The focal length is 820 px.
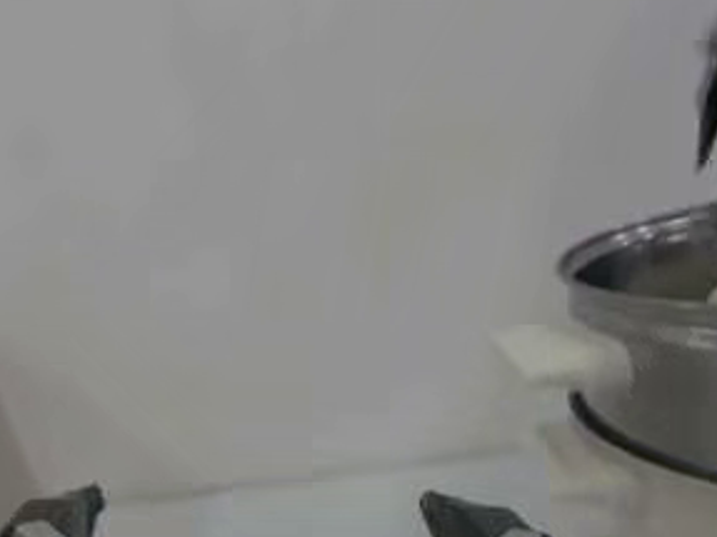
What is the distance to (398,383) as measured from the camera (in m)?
0.743

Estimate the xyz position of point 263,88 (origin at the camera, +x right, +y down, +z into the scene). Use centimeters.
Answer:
(-8.2, -15.2, 70.0)

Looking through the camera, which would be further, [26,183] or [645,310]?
[26,183]

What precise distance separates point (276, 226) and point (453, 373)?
0.665 feet

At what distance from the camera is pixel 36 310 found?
0.729 m

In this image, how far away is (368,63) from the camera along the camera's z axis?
27.50 inches

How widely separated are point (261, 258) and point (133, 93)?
181 millimetres

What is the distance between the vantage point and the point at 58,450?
0.751 metres

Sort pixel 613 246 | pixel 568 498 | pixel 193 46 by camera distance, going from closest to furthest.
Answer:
pixel 568 498 → pixel 613 246 → pixel 193 46

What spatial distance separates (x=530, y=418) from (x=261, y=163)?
1.066ft

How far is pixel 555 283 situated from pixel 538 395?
10.0 centimetres

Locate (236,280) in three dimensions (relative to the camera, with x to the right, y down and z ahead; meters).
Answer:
(-0.110, 0.011, 0.727)

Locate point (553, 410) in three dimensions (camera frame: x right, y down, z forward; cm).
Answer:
(16.7, 12.5, 74.8)

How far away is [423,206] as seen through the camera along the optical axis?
0.718 meters

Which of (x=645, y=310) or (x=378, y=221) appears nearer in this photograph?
(x=645, y=310)

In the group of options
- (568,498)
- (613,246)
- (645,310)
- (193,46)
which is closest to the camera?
(645,310)

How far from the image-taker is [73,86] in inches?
27.48

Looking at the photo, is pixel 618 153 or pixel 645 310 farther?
pixel 618 153

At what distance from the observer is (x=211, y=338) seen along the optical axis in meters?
0.735

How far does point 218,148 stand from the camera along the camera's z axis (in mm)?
708

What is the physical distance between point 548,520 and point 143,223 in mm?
410

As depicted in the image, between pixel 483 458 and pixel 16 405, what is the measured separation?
1.426ft

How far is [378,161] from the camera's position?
0.711 meters
